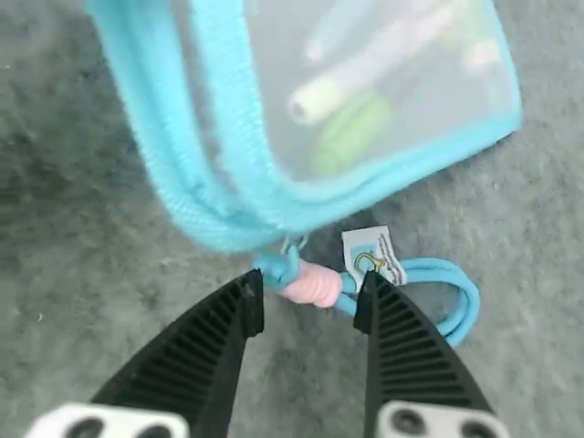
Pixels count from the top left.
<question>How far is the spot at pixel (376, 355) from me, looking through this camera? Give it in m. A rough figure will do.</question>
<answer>approximately 0.09 metres</answer>
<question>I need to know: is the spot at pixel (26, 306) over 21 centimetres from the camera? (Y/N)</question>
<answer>N</answer>
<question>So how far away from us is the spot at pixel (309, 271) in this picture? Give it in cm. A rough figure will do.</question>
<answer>approximately 16 centimetres</answer>
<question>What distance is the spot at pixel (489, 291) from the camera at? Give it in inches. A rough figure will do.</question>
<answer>approximately 8 inches</answer>
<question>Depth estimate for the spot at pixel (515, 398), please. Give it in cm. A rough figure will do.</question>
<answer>approximately 21 centimetres</answer>
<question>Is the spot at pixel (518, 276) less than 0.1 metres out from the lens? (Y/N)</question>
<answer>N</answer>
